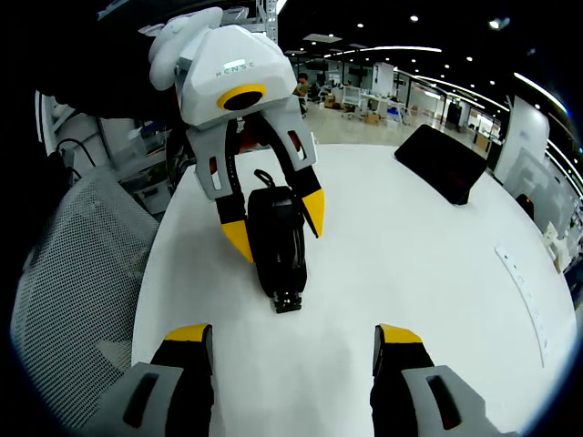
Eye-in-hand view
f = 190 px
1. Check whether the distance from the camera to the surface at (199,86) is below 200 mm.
yes
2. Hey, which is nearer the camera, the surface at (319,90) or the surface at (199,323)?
The closer one is the surface at (199,323).
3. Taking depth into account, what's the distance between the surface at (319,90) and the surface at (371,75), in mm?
Somewhere around 1555 mm.
